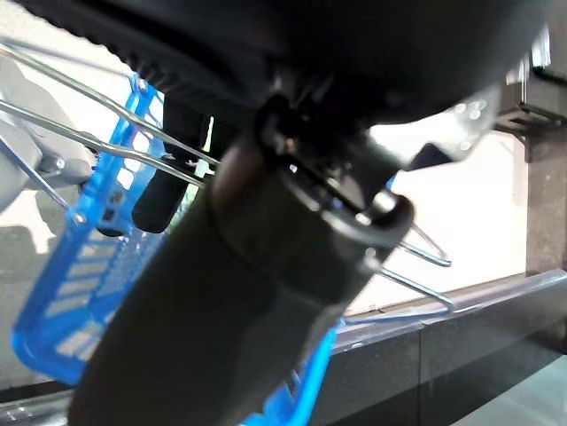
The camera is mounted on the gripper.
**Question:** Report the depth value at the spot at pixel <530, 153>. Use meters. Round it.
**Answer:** 1.07 meters

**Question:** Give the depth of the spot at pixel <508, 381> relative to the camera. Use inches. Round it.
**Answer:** 32 inches

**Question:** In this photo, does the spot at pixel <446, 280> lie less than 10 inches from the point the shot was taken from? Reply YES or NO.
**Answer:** NO

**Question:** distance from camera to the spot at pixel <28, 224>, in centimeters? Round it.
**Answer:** 42 centimeters

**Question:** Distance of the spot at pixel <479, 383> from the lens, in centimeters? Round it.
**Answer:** 75 centimeters

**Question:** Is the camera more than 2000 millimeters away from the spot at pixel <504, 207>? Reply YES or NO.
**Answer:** NO

